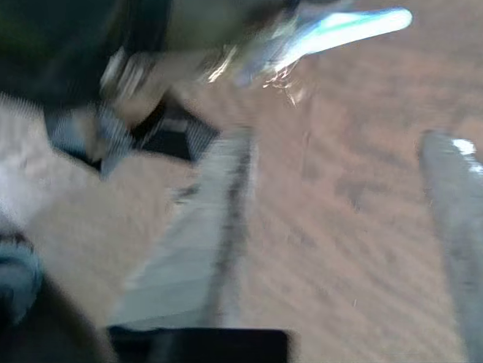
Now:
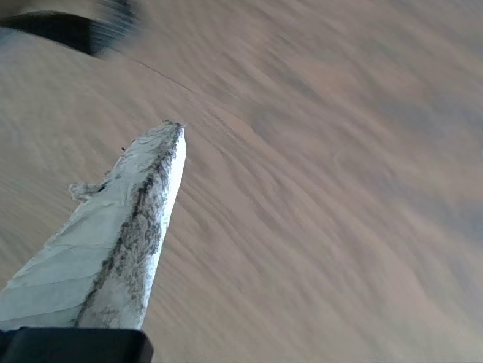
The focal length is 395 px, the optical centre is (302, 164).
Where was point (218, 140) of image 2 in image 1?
[319, 217]
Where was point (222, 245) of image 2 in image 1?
[342, 310]
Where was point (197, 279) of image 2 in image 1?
[325, 340]
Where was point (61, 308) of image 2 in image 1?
on the gripper
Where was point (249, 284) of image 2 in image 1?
[375, 344]
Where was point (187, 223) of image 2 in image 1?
[305, 292]
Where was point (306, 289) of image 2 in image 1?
[433, 348]
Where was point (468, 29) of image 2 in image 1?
out of view
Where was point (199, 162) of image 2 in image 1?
[305, 238]
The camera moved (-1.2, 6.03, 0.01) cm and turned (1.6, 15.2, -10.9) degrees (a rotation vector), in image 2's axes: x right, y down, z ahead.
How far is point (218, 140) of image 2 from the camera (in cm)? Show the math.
Same point in image 1: (319, 217)
Lens distortion: small
Without the rotation = (319, 217) rotated by (-1.6, -15.2, 10.9) degrees = (201, 222)
Parallax in y = 222 - 140 = 82 px
Pixels from centre = 222 - 164 = 58 px
Depth = (focal length · move down - pixels from centre · move ahead) / parallax = (395 · 6.03 - 58 · 0.01) / 82 = (2381.85 - 0.58) / 82 = 2381.27 / 82 = 29.0 cm
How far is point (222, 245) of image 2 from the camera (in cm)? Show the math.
Same point in image 1: (342, 310)
Lens distortion: small
Without the rotation = (342, 310) rotated by (-1.6, -15.2, 10.9) degrees = (206, 320)
Parallax in y = 320 - 245 = 75 px
Pixels from centre = 320 - 164 = 156 px
Depth = (focal length · move down - pixels from centre · move ahead) / parallax = (395 · 6.03 - 156 · 0.01) / 75 = (2381.85 - 1.56) / 75 = 2380.29 / 75 = 31.7 cm
